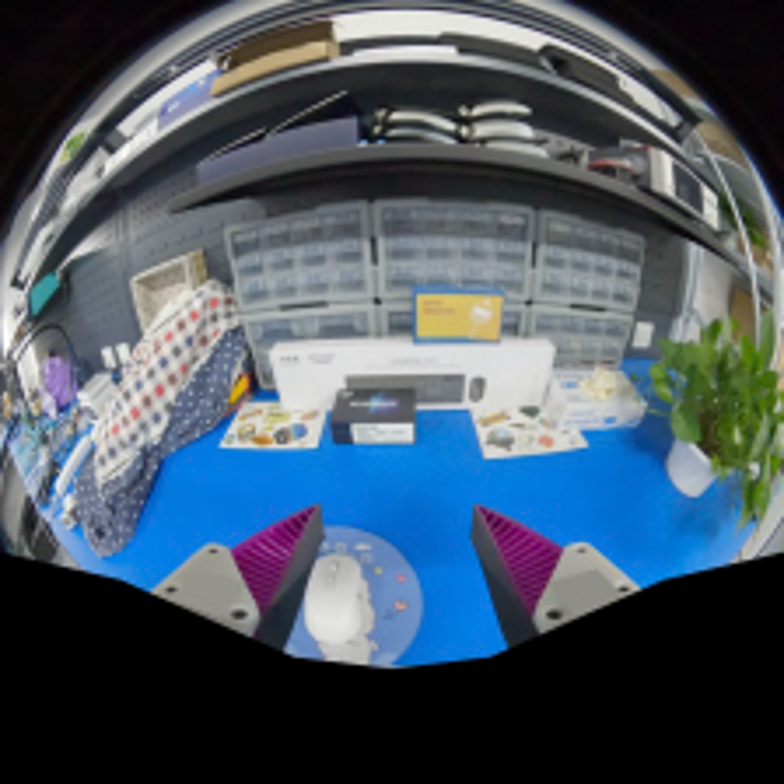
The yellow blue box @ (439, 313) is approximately 3.5in in width.
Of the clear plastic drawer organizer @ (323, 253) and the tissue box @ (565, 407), the tissue box is less tall.
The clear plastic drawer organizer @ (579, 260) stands 14.3in high.
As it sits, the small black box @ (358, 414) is 2.1in tall.
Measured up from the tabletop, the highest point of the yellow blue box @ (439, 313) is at 9.0in.
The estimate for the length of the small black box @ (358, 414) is 5.3in.
